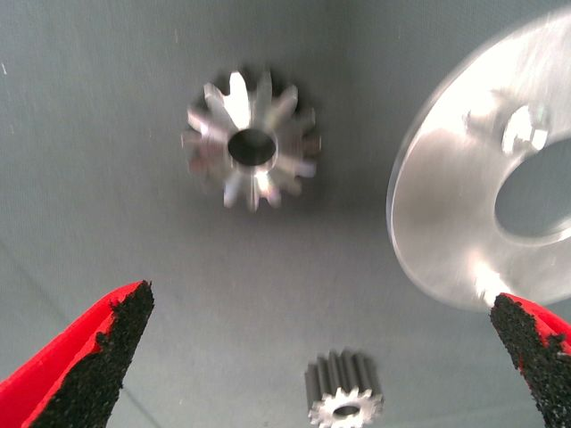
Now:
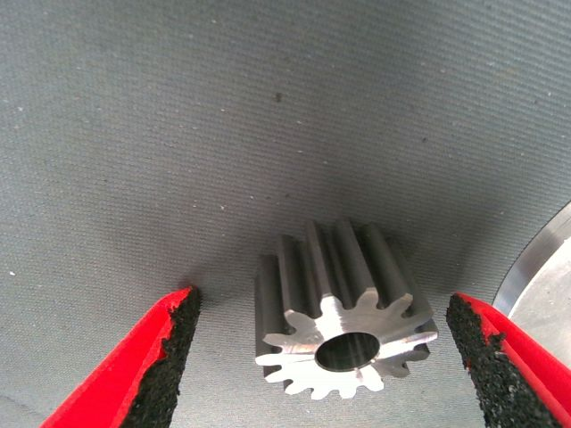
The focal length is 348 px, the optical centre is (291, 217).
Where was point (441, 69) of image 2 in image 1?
out of view
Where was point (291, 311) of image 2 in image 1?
[208, 86]
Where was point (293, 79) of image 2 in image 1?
out of view
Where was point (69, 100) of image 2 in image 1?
out of view
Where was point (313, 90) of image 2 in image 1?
out of view
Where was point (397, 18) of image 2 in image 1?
out of view
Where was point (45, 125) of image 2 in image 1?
out of view
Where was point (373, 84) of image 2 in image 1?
out of view
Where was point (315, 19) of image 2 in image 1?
out of view
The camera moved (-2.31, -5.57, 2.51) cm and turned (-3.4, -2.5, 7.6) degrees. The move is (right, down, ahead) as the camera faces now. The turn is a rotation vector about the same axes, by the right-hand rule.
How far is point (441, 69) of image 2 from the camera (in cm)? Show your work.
In image 1: out of view, so can't triangulate
Depth: about 6.8 cm
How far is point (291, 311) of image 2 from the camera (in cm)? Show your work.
In image 1: (208, 86)
Lens distortion: small
Corrected for the turn = (208, 86) rotated by (3.4, 2.5, -7.6) degrees = (204, 75)
Parallax in y = 75 - 311 = -236 px
Pixels from centre = 75 - 217 = -142 px
Depth = (focal length * move down - pixels from centre * move ahead) / parallax = (348 * (-5.57) - (-142) * 2.51) / (-236) = (-1938.36 - (-356.42)) / (-236) = -1581.94 / (-236) = 6.7 cm
